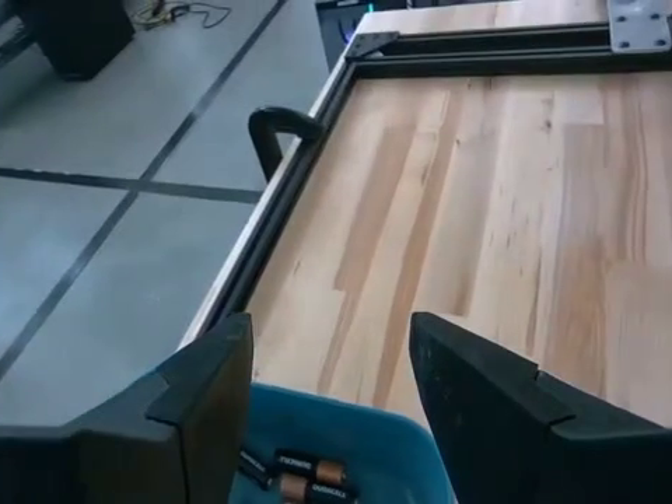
1. From the camera's point of view, is pixel x=567, y=345 more than 51 cm away? Yes or no?
no
2. From the camera's point of view, is the black clamp at x=266, y=126 more than 39 cm away? Yes or no?
yes
3. From the camera's point of view, is pixel x=58, y=139 more than 200 cm away? Yes or no?
yes
4. From the camera's point of view, is pixel x=240, y=83 more than 600 cm away? Yes or no?
no
5. From the camera's point of view, is pixel x=581, y=119 more than 100 cm away? Yes or no?
no
6. From the camera's point of view, is pixel x=119, y=81 more than 100 cm away? Yes or no?
yes
7. Is pixel x=142, y=142 set back farther from the camera than pixel x=630, y=259? Yes or no?
yes
